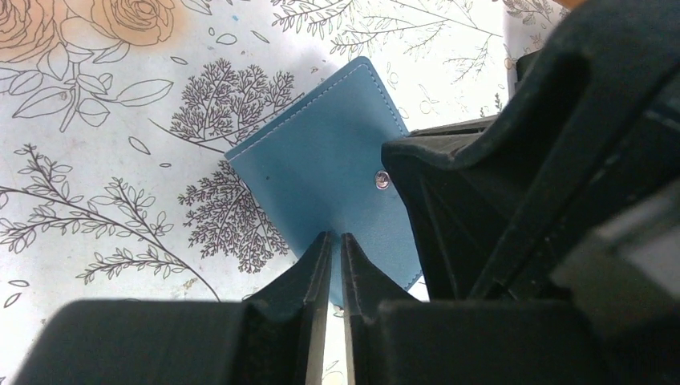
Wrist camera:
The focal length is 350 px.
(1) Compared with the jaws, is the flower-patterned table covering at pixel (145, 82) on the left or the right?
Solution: Left, judging by the image.
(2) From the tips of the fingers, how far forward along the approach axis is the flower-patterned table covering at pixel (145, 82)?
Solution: The flower-patterned table covering at pixel (145, 82) is 35 millimeters ahead.
